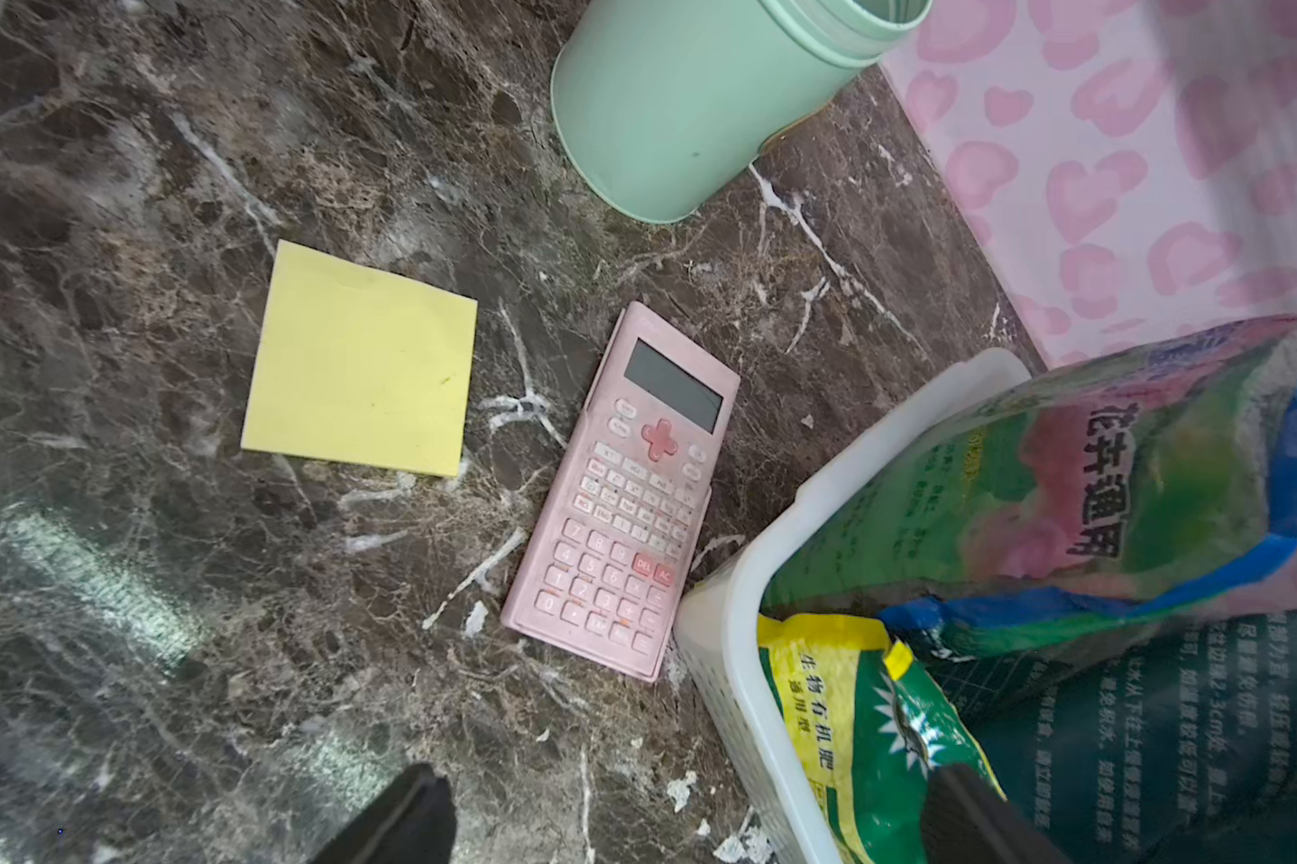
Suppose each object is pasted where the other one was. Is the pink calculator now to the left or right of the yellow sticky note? Left
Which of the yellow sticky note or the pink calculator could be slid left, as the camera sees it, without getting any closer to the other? The yellow sticky note
